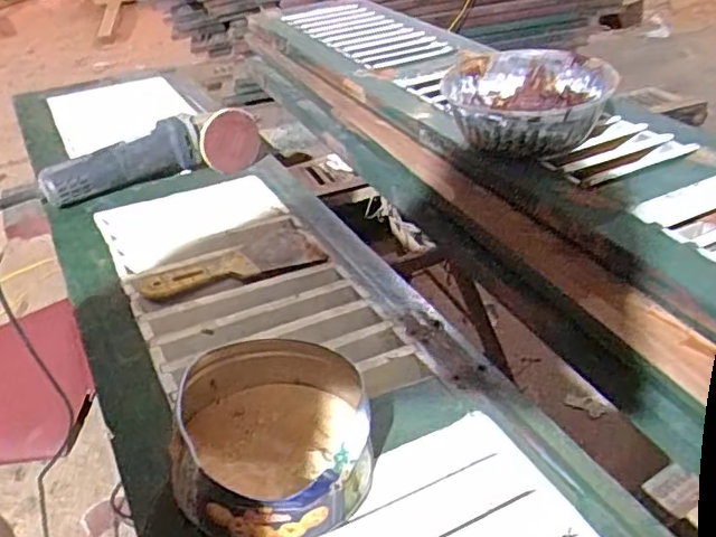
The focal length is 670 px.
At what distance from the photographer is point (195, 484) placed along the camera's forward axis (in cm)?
44.3

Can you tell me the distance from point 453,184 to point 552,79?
22.1cm

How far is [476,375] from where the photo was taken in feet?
1.965

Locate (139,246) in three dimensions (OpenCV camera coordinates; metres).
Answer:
(-0.266, -0.027, 0.811)

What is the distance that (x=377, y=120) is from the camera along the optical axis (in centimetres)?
108.1

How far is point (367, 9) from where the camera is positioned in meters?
1.439

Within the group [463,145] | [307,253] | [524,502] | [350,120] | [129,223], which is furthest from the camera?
[350,120]

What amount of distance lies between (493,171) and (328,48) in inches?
22.58

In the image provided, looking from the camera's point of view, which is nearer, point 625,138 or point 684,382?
point 684,382

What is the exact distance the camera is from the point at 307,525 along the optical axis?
0.441 m

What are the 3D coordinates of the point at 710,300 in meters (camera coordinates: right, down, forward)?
(0.332, 0.030, 0.627)

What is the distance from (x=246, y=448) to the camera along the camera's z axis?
0.515m

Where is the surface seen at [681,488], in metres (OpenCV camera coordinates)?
(0.284, 0.193, 0.585)

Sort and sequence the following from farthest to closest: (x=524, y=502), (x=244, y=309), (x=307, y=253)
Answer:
(x=307, y=253)
(x=244, y=309)
(x=524, y=502)

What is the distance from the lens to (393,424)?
1.804 feet

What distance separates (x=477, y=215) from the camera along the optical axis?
0.835 metres

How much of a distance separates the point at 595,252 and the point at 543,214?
102 mm

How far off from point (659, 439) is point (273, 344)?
366 mm

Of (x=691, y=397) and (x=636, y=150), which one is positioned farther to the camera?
(x=636, y=150)

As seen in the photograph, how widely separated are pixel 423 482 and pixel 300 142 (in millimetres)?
880

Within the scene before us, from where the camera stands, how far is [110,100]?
126.9cm

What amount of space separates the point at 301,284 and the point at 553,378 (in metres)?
1.078

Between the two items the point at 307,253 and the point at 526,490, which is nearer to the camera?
the point at 526,490
